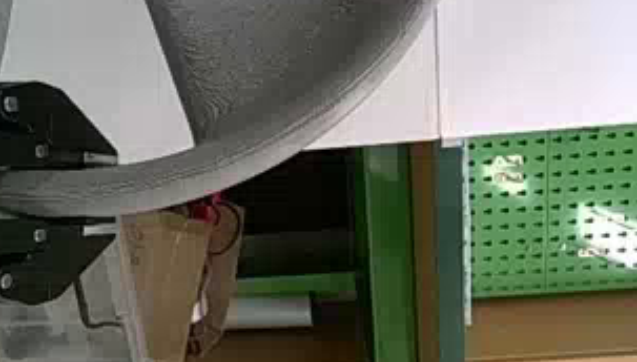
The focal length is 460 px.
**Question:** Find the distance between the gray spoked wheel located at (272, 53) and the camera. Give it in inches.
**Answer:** 6.2

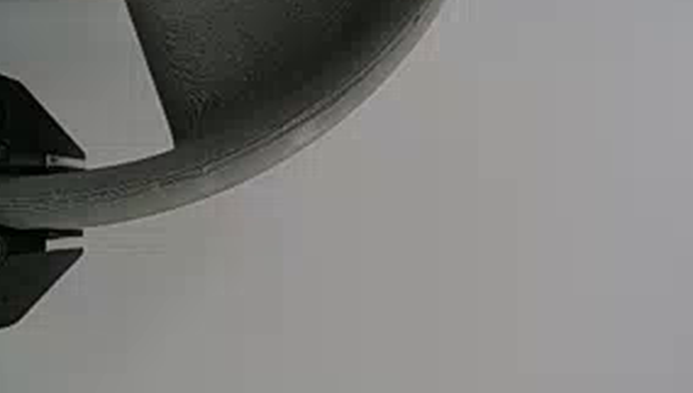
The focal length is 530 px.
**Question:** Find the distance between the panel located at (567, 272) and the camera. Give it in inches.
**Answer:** 12.7

